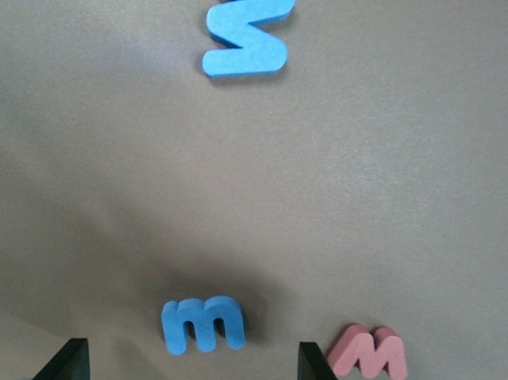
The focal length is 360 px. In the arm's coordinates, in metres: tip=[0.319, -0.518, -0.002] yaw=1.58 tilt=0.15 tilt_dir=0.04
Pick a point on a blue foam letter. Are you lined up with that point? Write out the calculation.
Blue foam letter: pixel (198, 312)
Going straight down, the gripper lands at: (195, 348)
Offset right in the picture ≈ 0.002 m
Offset up in the picture ≈ 0.023 m
Picture right, in the arm's axes = (cos(yaw), sin(yaw)) = (cos(1.58), sin(1.58)) = (-0.009, 1.000)
Picture up, in the arm's axes = (-sin(yaw), cos(yaw)) = (-1.000, -0.009)
Move = offset right × picture right + offset up × picture up = 0.002 × (-0.009, 1.000) + 0.023 × (-1.000, -0.009) = (-0.023, 0.002) m
New position = tip + move = (0.319, -0.518) + (-0.023, 0.002) = (0.296, -0.516) m
Distance to move = √((-0.023)² + 0.002²) = 0.023 m
Lined up (within 0.02 m)? 0.023 ≥ 0.02, so no
